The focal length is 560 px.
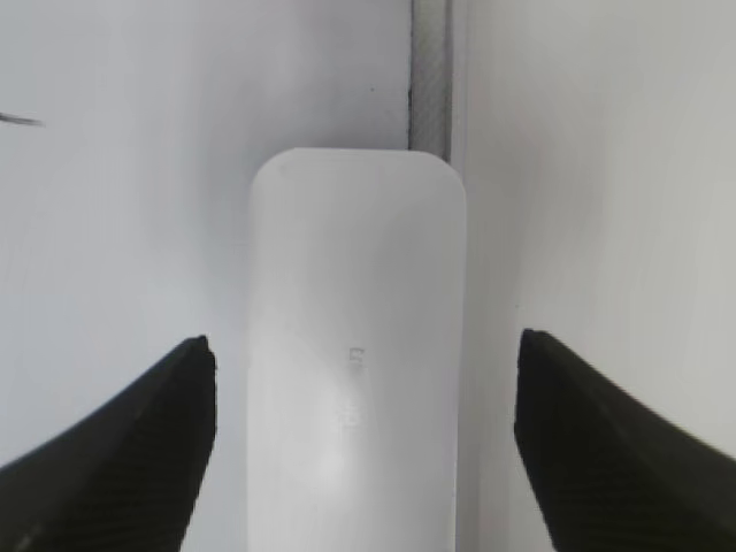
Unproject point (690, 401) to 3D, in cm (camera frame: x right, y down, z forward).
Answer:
(12.0, 5.5, 21.3)

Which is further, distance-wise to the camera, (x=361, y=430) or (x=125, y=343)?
(x=125, y=343)

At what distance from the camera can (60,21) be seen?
0.176 meters

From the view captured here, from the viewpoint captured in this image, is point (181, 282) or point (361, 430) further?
point (181, 282)

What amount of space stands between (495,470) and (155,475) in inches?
6.12

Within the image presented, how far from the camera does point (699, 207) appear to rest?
0.663 feet

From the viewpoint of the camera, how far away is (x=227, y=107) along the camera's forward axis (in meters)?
0.182

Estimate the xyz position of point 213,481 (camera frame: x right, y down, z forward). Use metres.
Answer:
(-0.056, 0.080, 0.201)

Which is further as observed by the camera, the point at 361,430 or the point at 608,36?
the point at 608,36

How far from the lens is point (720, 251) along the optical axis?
20.5 cm

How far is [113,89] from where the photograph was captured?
0.180m

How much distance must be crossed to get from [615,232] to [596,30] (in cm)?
6.9

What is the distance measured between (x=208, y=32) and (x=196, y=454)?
131mm

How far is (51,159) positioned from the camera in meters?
0.182

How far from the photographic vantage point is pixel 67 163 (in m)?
0.183

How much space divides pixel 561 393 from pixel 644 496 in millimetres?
26

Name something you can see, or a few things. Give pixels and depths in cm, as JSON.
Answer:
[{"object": "eraser", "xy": [358, 300], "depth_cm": 16.4}]

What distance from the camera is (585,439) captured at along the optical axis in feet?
0.295
